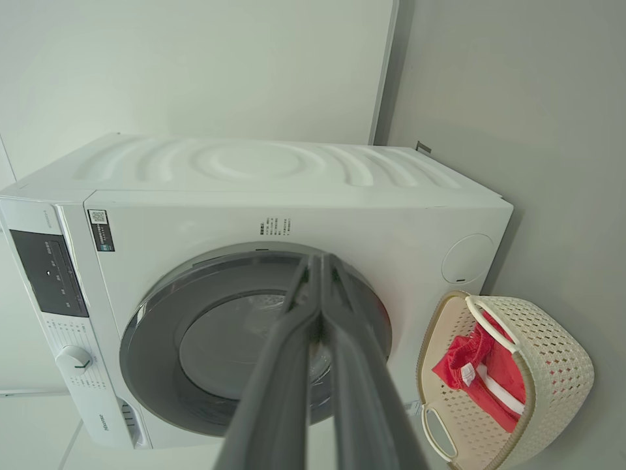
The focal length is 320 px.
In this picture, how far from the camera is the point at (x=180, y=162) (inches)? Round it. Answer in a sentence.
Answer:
The point at (x=180, y=162) sits about 23 in away.
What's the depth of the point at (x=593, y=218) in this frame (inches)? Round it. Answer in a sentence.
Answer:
It's roughly 18 in from the lens.
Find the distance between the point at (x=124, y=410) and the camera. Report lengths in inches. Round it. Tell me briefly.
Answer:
22 in or so.
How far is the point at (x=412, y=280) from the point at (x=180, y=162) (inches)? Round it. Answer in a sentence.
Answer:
The distance is about 18 in.
